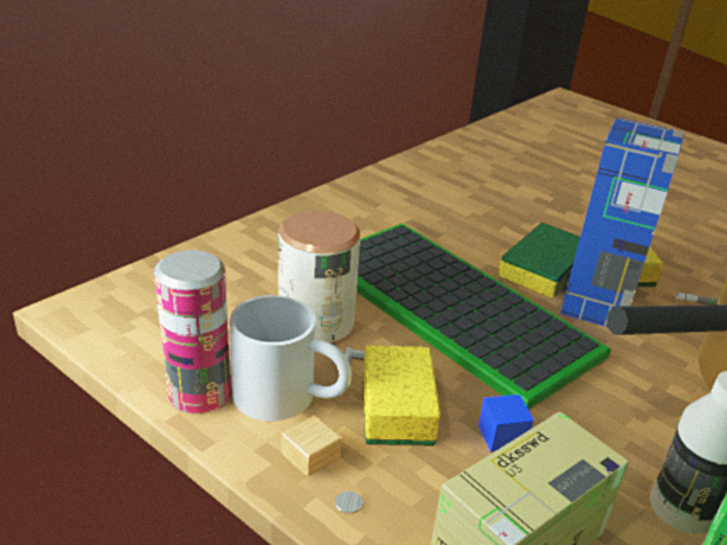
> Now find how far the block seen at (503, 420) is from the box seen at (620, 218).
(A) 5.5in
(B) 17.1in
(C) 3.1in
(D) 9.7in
D
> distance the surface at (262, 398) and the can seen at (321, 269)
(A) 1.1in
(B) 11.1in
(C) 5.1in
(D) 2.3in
C
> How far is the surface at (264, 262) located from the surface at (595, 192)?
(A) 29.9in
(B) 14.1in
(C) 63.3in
B
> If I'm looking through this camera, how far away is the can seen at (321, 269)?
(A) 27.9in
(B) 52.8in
A
